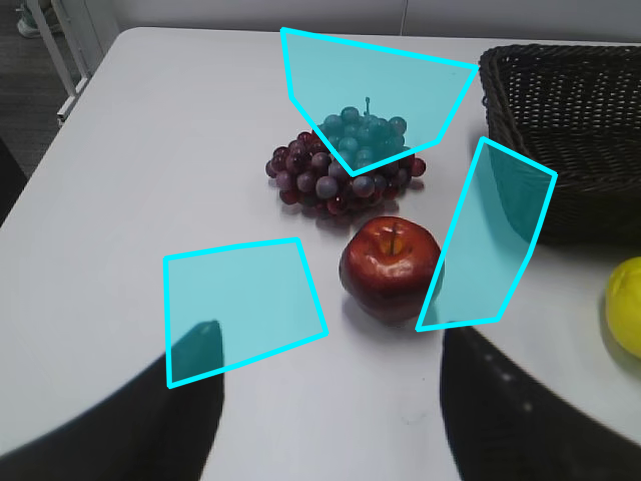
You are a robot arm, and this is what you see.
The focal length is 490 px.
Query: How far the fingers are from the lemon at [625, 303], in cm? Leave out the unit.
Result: 30
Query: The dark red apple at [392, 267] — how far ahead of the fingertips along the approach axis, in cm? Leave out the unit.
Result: 19
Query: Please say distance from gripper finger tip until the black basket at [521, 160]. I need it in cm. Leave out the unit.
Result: 29
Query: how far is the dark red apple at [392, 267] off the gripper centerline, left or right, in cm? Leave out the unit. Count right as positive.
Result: 4
